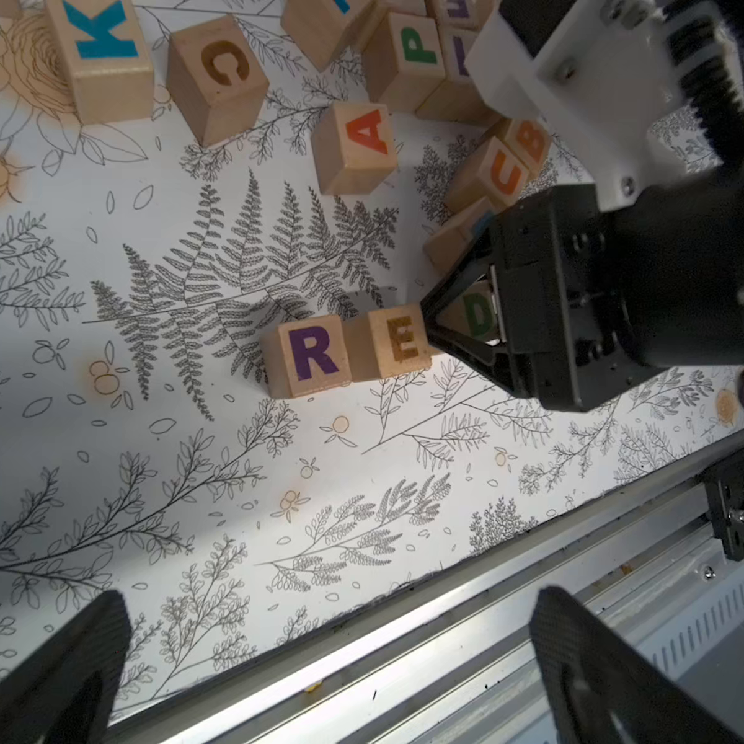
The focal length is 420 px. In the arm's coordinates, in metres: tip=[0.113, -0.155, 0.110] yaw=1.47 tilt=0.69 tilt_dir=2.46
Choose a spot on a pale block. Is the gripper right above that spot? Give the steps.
Pale block: pixel (354, 153)
Spot straight below the gripper: (232, 510)
Offset right in the image ≈ 0.046 m
Offset up in the image ≈ 0.151 m
Image right, in the arm's axes = (cos(yaw), sin(yaw)) = (cos(1.47), sin(1.47)) = (0.101, 0.995)
Image up, in the arm's axes = (-sin(yaw), cos(yaw)) = (-0.995, 0.101)
Move = offset right × image right + offset up × image up = 0.046 × (0.101, 0.995) + 0.151 × (-0.995, 0.101) = (-0.146, 0.061) m
Target = tip + move = (0.113, -0.155) + (-0.146, 0.061) = (-0.033, -0.094) m
Distance to move = √((-0.146)² + 0.061²) = 0.158 m
Lined up (within 0.02 m)? 0.158 ≥ 0.02, so no
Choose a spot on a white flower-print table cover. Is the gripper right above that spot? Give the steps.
White flower-print table cover: pixel (7, 285)
Spot straight below the gripper: (232, 510)
Offset right in the image ≈ -0.087 m
Offset up in the image ≈ 0.087 m
Image right, in the arm's axes = (cos(yaw), sin(yaw)) = (cos(1.47), sin(1.47)) = (0.101, 0.995)
Image up, in the arm's axes = (-sin(yaw), cos(yaw)) = (-0.995, 0.101)
Move = offset right × image right + offset up × image up = -0.087 × (0.101, 0.995) + 0.087 × (-0.995, 0.101) = (-0.095, -0.078) m
Target = tip + move = (0.113, -0.155) + (-0.095, -0.078) = (0.018, -0.233) m
Distance to move = √((-0.095)² + (-0.078)²) = 0.123 m
Lined up (within 0.02 m)? 0.123 ≥ 0.02, so no
